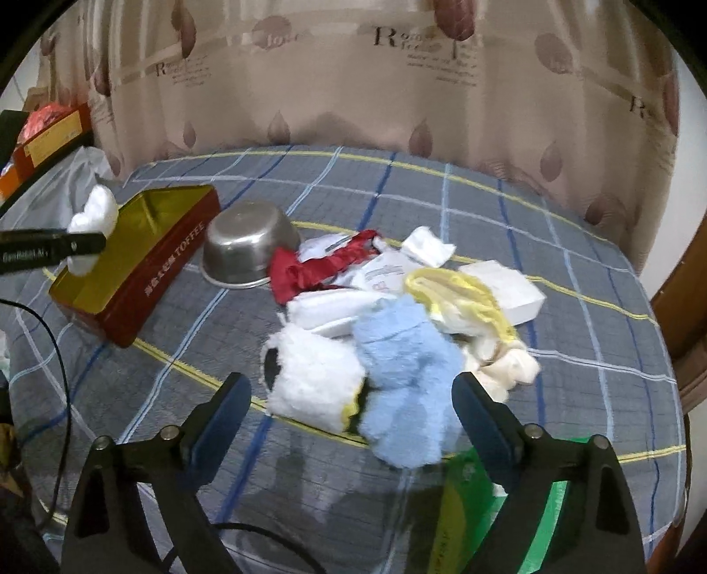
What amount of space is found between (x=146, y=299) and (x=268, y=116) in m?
0.443

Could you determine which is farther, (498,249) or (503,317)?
(498,249)

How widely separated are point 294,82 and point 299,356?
508 mm

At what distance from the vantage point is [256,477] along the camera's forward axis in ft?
0.475

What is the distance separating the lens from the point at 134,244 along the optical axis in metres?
0.310

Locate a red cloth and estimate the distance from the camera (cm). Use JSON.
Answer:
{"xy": [309, 269], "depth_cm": 21.4}

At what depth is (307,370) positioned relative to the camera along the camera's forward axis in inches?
6.01

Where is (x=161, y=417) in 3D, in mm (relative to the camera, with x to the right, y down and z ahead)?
(-151, 93, 162)

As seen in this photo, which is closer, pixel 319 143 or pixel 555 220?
pixel 555 220

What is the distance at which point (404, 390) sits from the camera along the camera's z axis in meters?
0.159

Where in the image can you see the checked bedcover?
[596, 335]

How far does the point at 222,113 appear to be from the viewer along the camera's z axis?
1.494ft

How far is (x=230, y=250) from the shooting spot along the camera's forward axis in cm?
24.8

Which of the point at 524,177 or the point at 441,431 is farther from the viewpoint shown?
the point at 524,177

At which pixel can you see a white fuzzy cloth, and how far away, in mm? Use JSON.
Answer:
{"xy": [313, 379], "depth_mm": 149}

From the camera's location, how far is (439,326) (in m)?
0.169

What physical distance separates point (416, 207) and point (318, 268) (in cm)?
21.7

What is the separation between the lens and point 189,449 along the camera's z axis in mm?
59

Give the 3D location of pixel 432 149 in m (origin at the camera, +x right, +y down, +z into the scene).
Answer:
(0.151, -0.283, 0.440)

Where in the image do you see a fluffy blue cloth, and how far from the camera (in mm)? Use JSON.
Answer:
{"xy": [407, 384], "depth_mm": 159}

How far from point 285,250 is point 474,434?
0.217 m
